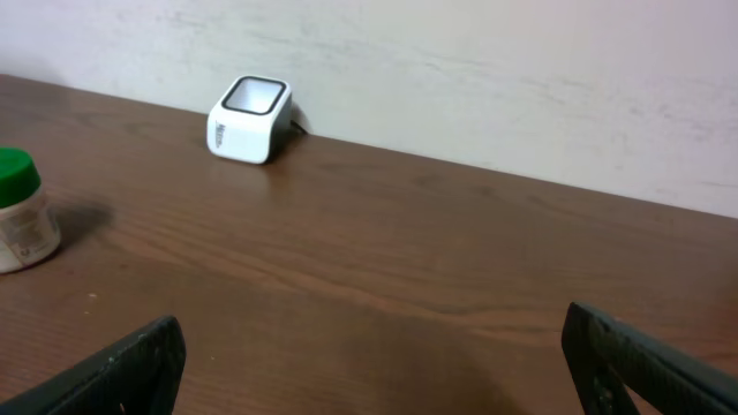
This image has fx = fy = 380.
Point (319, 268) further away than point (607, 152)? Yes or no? No
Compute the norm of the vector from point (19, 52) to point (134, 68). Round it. 21 centimeters
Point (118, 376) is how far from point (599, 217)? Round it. 57 centimeters
